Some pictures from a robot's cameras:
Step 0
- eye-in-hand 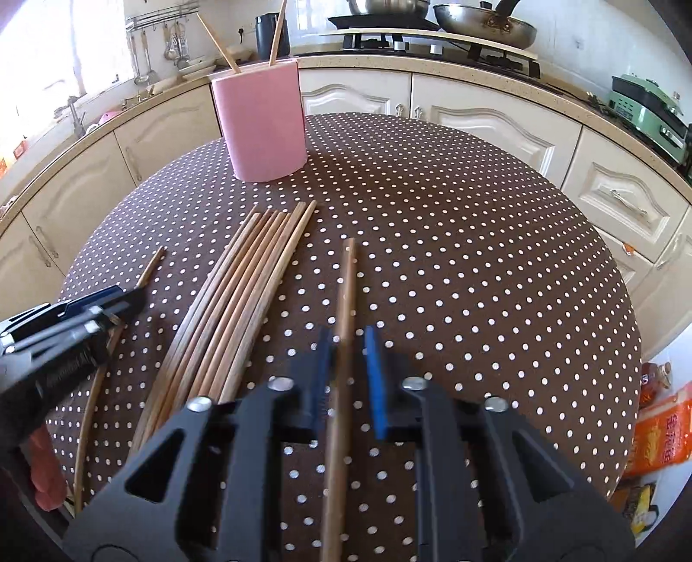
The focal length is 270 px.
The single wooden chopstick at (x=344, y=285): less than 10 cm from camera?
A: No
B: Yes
A
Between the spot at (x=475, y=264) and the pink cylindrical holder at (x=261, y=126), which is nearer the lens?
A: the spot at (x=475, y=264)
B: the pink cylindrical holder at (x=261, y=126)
A
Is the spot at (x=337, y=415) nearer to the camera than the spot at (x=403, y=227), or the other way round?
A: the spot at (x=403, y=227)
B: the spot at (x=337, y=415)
B
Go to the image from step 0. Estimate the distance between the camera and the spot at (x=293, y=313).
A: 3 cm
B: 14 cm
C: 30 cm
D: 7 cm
B
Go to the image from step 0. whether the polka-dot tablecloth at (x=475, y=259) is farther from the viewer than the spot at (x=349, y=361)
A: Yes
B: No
A
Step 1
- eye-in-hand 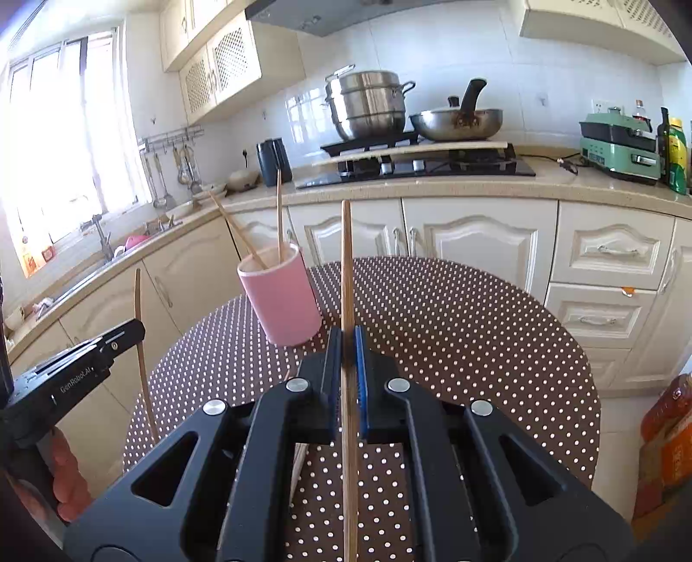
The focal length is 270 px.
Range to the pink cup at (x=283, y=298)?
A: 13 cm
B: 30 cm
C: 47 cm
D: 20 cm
B
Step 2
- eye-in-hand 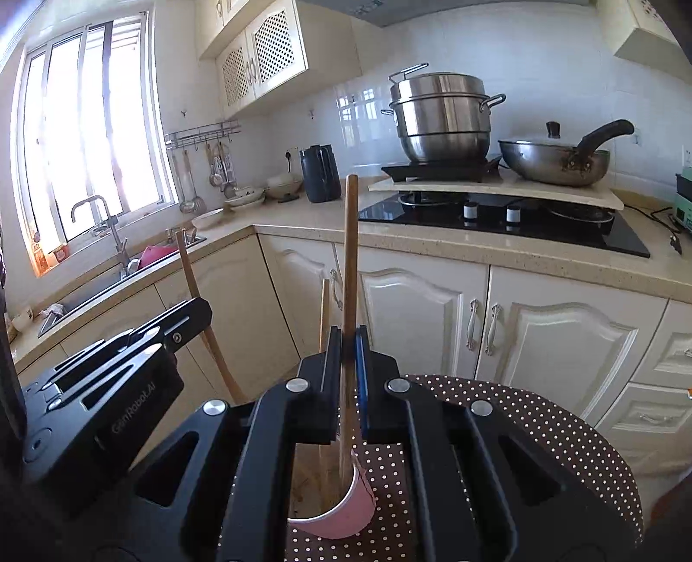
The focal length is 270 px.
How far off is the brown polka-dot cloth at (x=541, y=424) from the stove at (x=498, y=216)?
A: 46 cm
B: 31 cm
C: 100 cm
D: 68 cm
A
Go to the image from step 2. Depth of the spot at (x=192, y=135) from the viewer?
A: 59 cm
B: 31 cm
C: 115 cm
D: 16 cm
C
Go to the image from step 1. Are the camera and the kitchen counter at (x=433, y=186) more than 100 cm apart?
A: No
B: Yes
A
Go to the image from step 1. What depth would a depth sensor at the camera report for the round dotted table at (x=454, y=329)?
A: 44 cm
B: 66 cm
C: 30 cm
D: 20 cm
C
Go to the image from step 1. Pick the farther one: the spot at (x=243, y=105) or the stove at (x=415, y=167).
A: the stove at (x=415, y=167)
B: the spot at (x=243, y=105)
B
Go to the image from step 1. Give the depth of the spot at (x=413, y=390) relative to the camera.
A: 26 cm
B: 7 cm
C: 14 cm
B
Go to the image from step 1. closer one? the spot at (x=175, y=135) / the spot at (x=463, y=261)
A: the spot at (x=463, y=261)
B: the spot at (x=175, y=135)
A
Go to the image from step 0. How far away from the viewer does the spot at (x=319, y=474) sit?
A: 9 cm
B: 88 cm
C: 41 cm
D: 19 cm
A
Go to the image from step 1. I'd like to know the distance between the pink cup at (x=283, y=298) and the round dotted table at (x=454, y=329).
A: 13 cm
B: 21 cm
B
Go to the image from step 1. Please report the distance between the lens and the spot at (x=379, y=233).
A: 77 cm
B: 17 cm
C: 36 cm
A
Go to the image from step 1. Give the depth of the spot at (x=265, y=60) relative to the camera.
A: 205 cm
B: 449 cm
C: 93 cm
C
